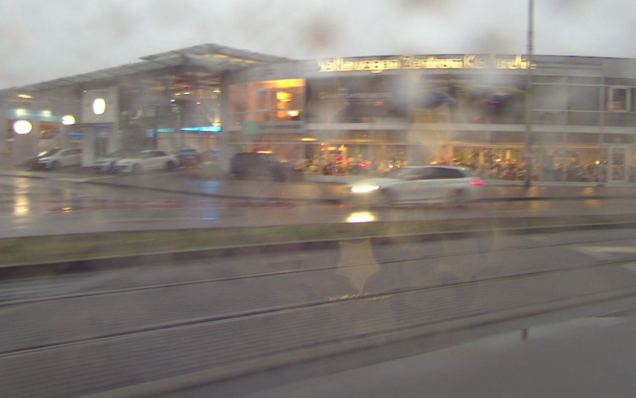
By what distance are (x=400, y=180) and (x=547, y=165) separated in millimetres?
18472

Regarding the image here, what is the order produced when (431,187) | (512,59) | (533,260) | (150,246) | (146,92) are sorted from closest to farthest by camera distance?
(150,246), (533,260), (431,187), (512,59), (146,92)

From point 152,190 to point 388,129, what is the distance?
569 inches

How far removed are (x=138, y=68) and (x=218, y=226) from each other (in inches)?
1260

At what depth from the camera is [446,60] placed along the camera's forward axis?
3208 centimetres

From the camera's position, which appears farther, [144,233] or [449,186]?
[449,186]

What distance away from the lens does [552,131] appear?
111 ft

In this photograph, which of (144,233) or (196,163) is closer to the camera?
(144,233)

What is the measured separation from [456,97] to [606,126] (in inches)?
347

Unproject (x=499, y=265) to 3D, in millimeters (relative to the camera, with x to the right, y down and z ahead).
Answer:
(2421, 842, 7796)

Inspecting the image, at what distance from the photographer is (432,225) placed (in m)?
11.0

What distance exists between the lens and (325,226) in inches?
389

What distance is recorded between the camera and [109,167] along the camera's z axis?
31586mm

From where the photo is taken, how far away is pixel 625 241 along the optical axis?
1000cm

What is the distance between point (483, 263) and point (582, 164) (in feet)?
97.3

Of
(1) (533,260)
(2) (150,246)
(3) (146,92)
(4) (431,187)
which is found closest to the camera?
(2) (150,246)

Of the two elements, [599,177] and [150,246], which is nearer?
[150,246]

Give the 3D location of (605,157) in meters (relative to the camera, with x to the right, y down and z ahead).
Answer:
(16.45, -2.37, 33.36)

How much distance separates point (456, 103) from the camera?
3227 centimetres

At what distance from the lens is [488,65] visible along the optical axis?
32.1 m

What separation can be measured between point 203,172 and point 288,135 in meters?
8.72

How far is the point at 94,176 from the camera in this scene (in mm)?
31262

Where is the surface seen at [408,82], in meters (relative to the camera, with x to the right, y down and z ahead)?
(5.21, -6.52, 32.44)
